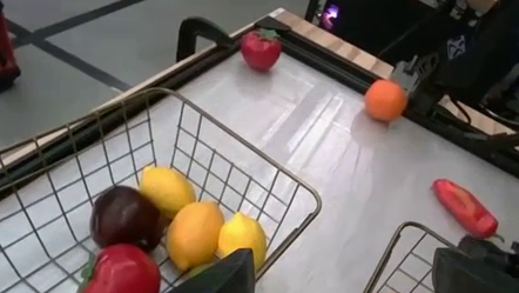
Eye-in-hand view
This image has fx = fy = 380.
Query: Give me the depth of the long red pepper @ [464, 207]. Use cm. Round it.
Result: 60 cm.
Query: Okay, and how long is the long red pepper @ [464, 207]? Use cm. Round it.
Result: 12 cm.
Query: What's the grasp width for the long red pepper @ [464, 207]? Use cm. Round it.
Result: 5 cm.
